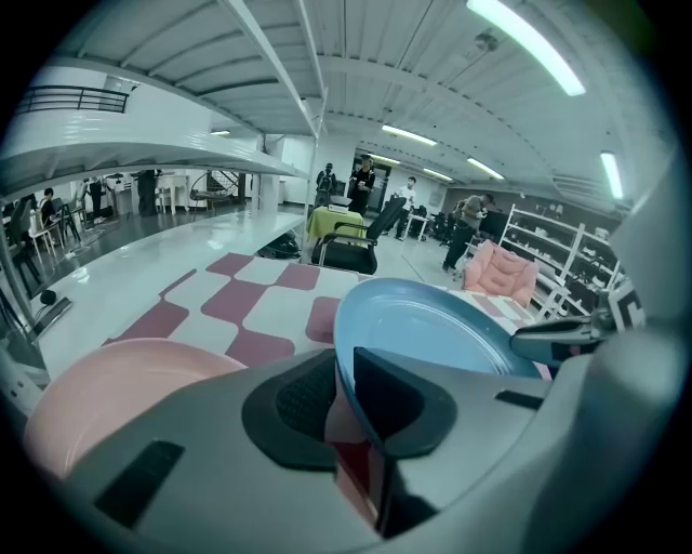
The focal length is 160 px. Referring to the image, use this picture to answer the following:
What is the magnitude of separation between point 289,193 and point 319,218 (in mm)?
3591

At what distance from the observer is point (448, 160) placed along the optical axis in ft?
12.85

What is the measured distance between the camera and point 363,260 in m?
1.22

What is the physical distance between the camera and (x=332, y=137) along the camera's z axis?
402.9 centimetres

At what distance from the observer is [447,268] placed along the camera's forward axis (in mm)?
2939

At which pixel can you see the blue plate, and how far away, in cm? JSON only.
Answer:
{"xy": [422, 326], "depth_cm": 17.9}

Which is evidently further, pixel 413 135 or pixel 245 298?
pixel 413 135

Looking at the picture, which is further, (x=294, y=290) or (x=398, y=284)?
(x=294, y=290)

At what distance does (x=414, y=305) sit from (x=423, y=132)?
473.6cm

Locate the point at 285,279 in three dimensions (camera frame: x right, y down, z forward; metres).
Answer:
(-0.094, 0.014, 0.260)

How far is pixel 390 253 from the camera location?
3.06 meters

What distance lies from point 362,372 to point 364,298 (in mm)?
89

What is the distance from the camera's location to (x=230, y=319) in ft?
0.53

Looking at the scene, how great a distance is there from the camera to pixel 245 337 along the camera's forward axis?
5.84 inches

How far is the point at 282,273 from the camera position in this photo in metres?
0.27

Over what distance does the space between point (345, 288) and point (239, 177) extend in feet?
15.87

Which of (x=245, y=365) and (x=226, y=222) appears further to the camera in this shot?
(x=226, y=222)

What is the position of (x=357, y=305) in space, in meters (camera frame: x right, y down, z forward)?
(0.014, 0.034, 0.158)
